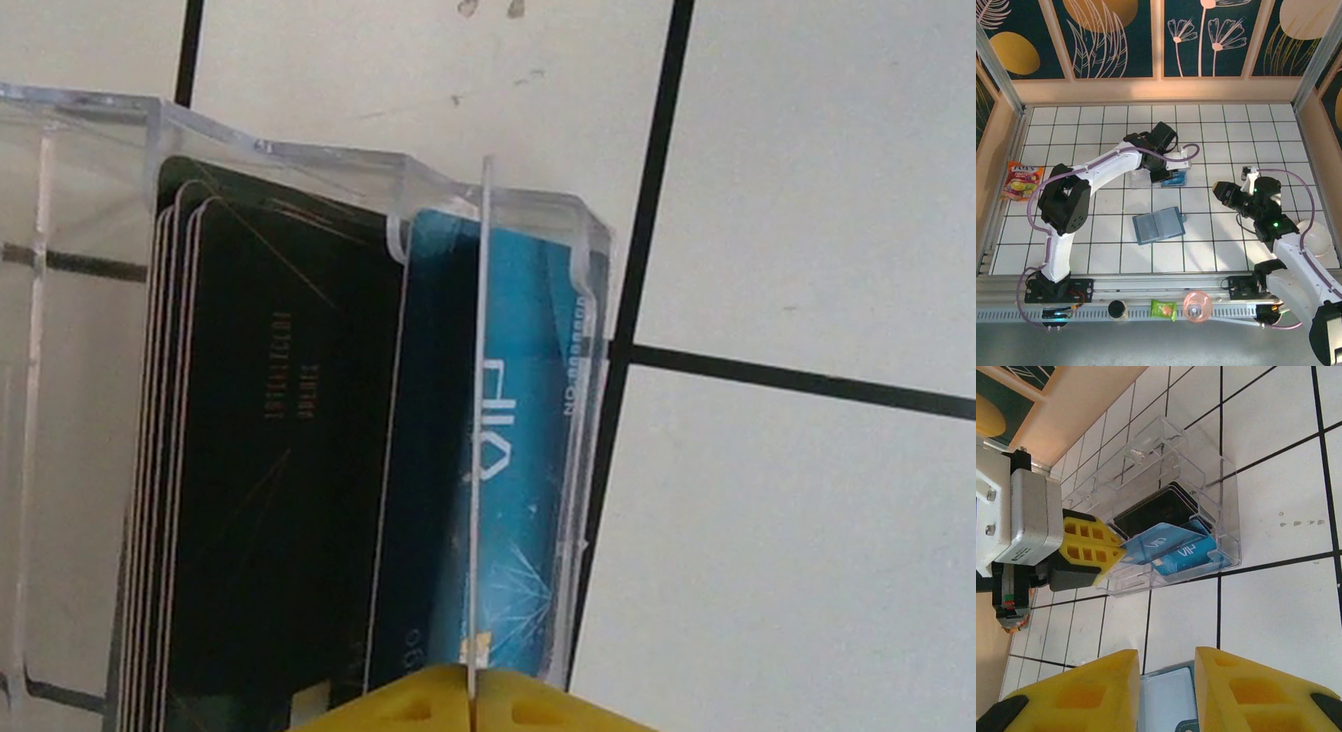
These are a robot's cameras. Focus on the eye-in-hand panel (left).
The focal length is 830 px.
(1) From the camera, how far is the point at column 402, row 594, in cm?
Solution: It's roughly 12.3cm from the lens.
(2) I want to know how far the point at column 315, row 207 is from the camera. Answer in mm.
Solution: Somewhere near 114mm.
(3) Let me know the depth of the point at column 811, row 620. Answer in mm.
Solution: Roughly 160mm.
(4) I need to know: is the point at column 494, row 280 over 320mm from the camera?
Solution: No
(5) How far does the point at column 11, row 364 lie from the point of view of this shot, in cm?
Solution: Looks like 18.4cm.
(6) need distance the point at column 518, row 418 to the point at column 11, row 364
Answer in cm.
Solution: Roughly 12.2cm in a straight line.
